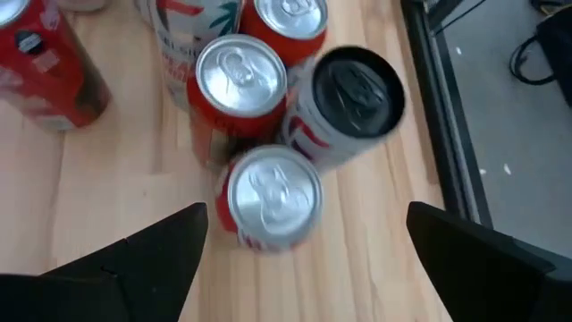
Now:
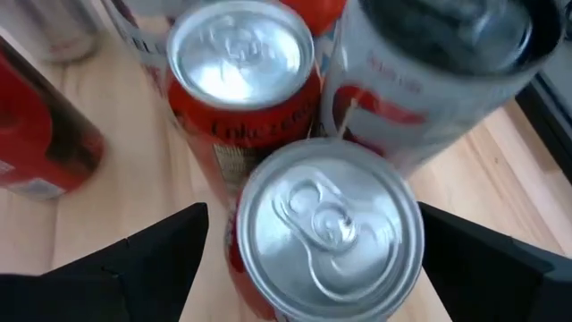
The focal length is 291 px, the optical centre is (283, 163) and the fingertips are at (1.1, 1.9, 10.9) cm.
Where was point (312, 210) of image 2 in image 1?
[268, 184]
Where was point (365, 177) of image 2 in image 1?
[301, 172]
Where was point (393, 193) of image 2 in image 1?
[313, 182]
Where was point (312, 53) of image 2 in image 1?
[285, 86]
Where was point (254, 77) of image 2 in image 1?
[246, 94]
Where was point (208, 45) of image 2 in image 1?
[221, 66]
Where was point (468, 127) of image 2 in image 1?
[353, 154]
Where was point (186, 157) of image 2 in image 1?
[176, 119]
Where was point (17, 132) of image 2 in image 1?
[60, 82]
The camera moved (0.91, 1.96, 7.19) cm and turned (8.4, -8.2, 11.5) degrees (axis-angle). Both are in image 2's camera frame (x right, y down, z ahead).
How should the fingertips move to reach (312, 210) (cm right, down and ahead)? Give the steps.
Same point in image 1: (268, 184)
Lens distortion: small, but the parallax is too slight for a reliable depth
Estimated depth ≈ 8.5 cm
Right of the camera = (x − centre x) × depth ÷ focal length = (312 − 283) × 8.5 ÷ 291 = 0.8 cm
Down from the camera = (y − centre y) × depth ÷ focal length = (210 − 163) × 8.5 ÷ 291 = 1.4 cm
Offset = (right, down, depth) − fingertips = (0.8, 1.4, 8.5) − (1.1, 1.9, 10.9) = (-0.3, -0.5, -2.4) cm
Is that point where the fingertips would close? maybe
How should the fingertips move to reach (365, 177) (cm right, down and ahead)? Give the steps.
Same point in image 1: (301, 172)
Lens distortion: small
Without the rotation = (301, 172) rotated by (-8.4, 8.2, -11.5) degrees = (350, 207)
Disparity in y = 207 − 177 = 30 px
Pixels from centre = 207 − 163 = 44 px
Depth = (focal length × move down − pixels from centre × move ahead) ÷ disparity = (291 × 1.96 − 44 × 7.19) ÷ 30 = (570.36 − 316.36) ÷ 30 = 254 ÷ 30 = 8.5 cm
Right of the camera = (x − centre x) × depth ÷ focal length = (365 − 283) × 8.5 ÷ 291 = 2.4 cm
Down from the camera = (y − centre y) × depth ÷ focal length = (177 − 163) × 8.5 ÷ 291 = 0.4 cm
Offset = (right, down, depth) − fingertips = (2.4, 0.4, 8.5) − (1.1, 1.9, 10.9) = (1.3, -1.5, -2.4) cm
Is that point where the fingertips would close? no
